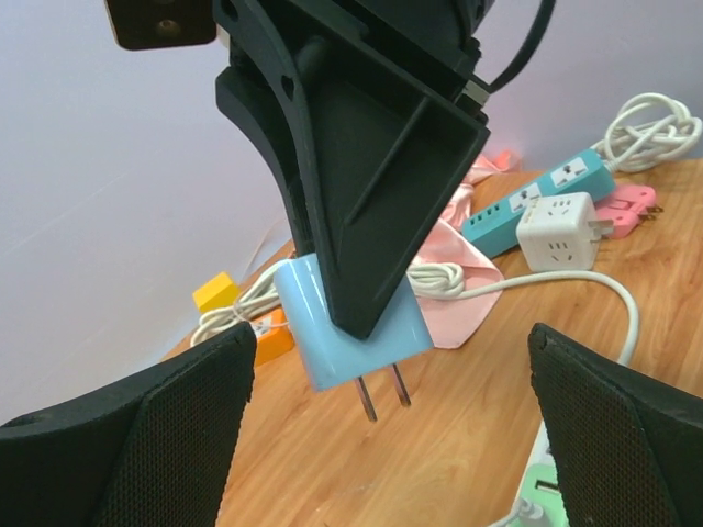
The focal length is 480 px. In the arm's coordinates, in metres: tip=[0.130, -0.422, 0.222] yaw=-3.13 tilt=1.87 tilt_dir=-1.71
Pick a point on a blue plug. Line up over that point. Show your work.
Blue plug: pixel (342, 357)
Going straight down, the gripper lands at: (391, 327)
Gap right in the image ≈ -0.016 m
Gap up in the image ≈ -0.007 m
Image right, in the arm's axes = (cos(yaw), sin(yaw)) = (cos(-3.13), sin(-3.13)) = (-1.000, -0.012)
Image up, in the arm's axes = (-sin(yaw), cos(yaw)) = (0.012, -1.000)
Move = gap right * image right + gap up * image up = -0.016 * (-1.000, -0.012) + (-0.007) * (0.012, -1.000) = (0.016, 0.007) m
Goal = tip + move = (0.130, -0.422) + (0.016, 0.007) = (0.146, -0.415) m
Distance to move = sqrt(0.016^2 + 0.007^2) = 0.017 m
Lined up before moving (within 0.02 m)? 0.017 < 0.02, so yes
